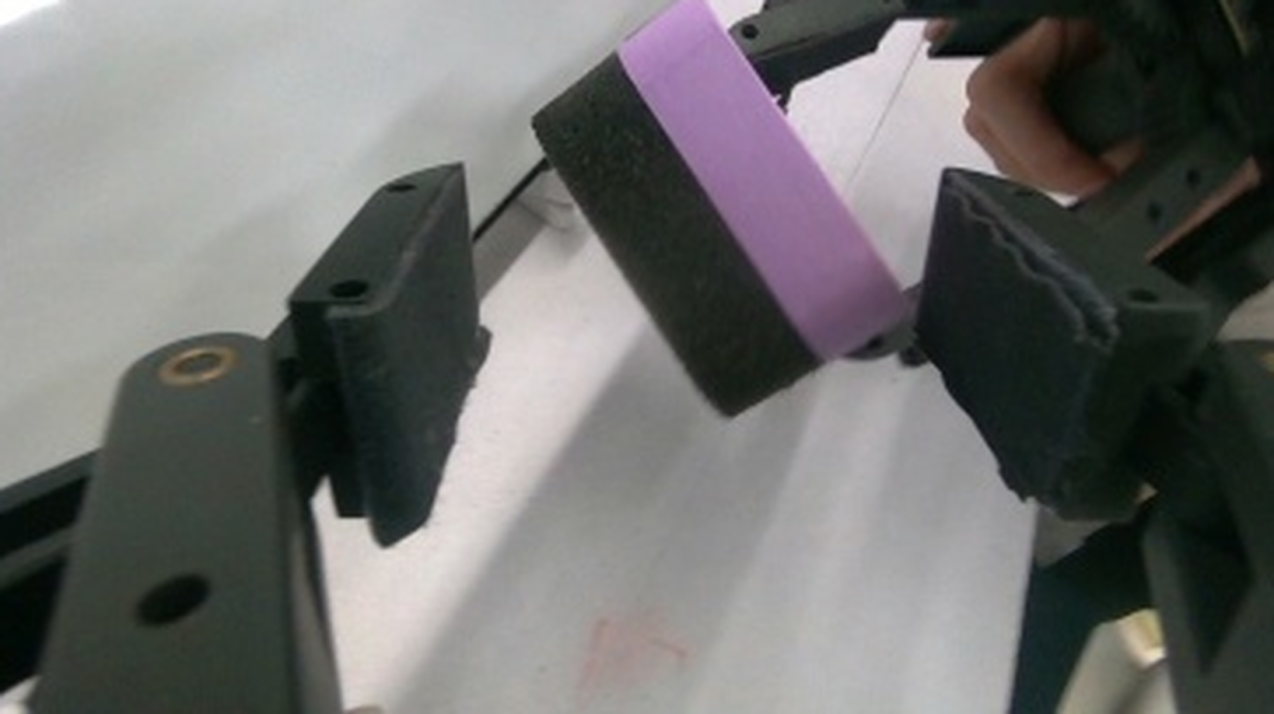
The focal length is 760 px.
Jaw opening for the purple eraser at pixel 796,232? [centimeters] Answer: approximately 1.3cm
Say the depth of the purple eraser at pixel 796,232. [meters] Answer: approximately 0.096m
